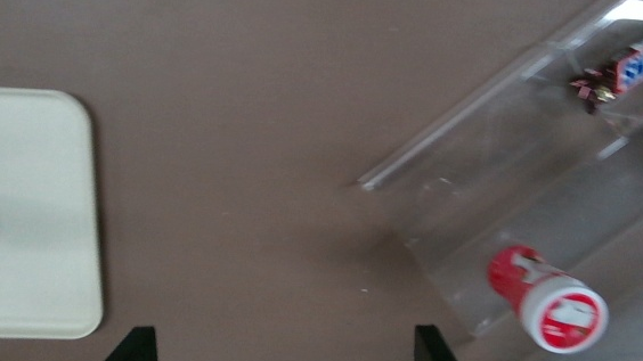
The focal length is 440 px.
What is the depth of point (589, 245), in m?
0.485
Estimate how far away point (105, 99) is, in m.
0.428
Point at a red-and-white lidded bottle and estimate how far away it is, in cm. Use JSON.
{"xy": [546, 300], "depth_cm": 30.7}
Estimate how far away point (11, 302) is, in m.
0.472
